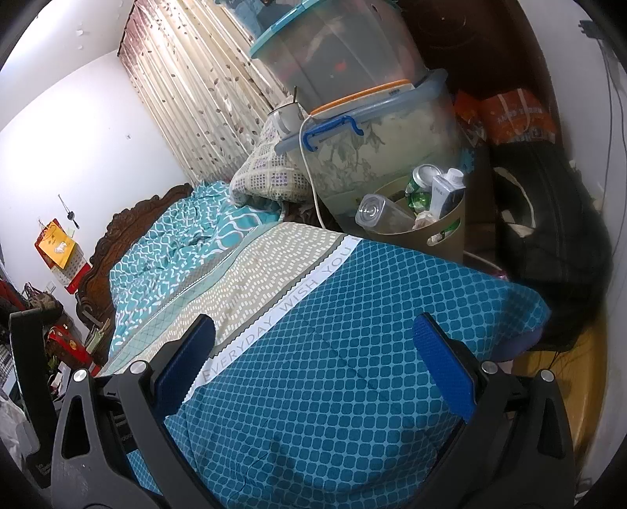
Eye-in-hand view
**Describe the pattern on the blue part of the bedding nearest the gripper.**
A grid of small rounded squares

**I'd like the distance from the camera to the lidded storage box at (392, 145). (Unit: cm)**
46.6 cm

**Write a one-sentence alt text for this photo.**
A wide-angle view of a bedroom shows a gripper over a bed with patterned bedding, with stacked plastic boxes and a bin of discarded items nearby.

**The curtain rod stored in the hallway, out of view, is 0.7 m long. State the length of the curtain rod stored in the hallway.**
0.7 m

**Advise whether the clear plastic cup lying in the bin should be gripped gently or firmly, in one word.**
Gently

